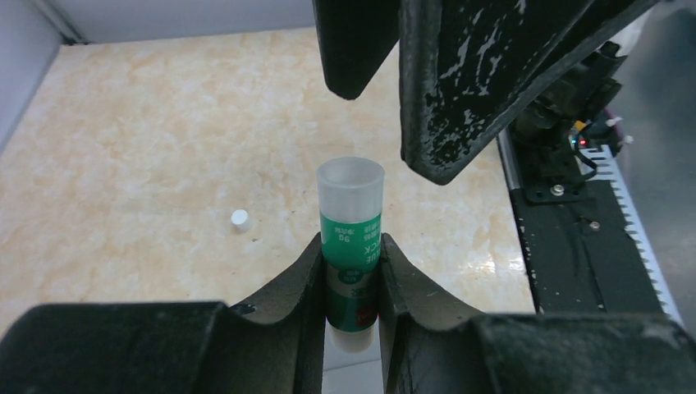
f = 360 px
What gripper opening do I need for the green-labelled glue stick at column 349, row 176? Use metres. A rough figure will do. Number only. 0.02
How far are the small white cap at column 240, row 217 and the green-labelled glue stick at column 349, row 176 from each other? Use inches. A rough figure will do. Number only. 13
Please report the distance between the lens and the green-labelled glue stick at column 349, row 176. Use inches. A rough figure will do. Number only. 4
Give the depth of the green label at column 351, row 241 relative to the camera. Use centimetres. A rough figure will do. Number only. 10
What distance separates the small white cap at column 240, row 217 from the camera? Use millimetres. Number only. 415
